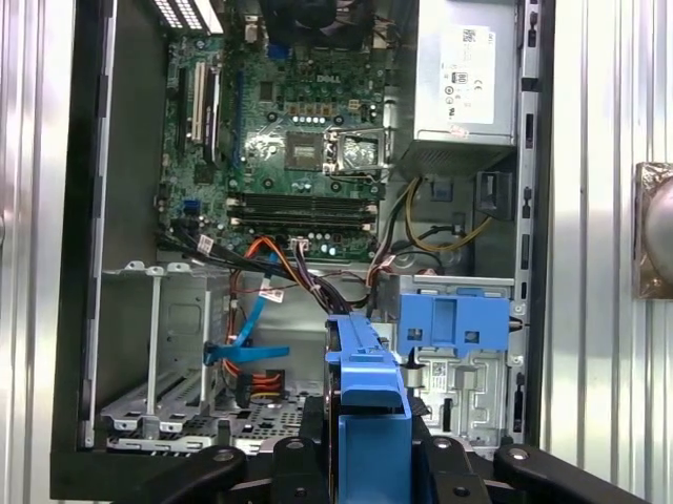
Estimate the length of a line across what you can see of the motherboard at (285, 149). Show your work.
Actual size ≈ 24.3 cm
Edges: (164, 142), (383, 156)
Size in the image = √((383 - 164)² + (156 - 142)²) = 219 px
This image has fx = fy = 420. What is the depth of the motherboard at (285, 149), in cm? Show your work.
Distance from the camera = focal length · actual size / size in the image = 420 · 24.3 / 219 = 46.6 cm
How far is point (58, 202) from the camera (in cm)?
47.8
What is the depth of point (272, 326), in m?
0.474
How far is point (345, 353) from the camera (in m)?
0.153
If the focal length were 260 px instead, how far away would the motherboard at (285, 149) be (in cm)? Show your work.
Distance from the camera = focal length · actual size / size in the image = 260 · 24.3 / 219 = 28.8 cm
